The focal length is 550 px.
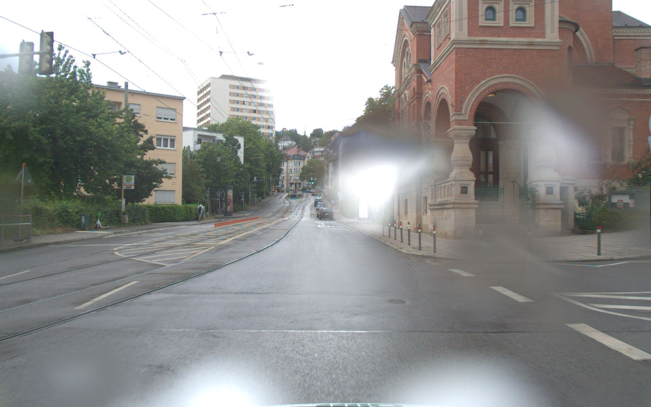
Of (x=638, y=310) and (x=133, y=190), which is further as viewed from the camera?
(x=133, y=190)

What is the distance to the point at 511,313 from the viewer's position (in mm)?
7386

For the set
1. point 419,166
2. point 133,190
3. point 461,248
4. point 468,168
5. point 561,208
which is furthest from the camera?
point 133,190

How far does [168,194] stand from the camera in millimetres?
57740

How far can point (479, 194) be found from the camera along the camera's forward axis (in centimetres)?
2720

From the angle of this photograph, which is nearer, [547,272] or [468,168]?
[547,272]

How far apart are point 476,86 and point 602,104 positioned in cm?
864

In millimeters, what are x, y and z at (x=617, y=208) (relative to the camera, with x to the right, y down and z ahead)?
(11432, 326, 21826)

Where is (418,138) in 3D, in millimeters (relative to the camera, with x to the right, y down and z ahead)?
(5025, -3330, 31272)

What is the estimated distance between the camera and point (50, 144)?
33018mm

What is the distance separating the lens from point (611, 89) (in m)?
27.3

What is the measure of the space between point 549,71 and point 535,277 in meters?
15.2

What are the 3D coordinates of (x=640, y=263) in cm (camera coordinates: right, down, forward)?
(727, 140, 1284)

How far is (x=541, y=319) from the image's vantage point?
6995 millimetres

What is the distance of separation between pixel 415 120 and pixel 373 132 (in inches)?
780

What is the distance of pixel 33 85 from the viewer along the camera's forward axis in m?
31.3

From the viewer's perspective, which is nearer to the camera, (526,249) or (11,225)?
(526,249)

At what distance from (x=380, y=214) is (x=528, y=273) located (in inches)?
1610

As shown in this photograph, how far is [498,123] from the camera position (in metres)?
27.2

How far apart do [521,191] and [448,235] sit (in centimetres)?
354

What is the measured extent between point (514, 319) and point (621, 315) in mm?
1381

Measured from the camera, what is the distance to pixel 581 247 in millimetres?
16247

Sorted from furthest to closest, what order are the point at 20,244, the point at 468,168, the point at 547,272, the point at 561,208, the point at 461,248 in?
1. the point at 561,208
2. the point at 468,168
3. the point at 20,244
4. the point at 461,248
5. the point at 547,272
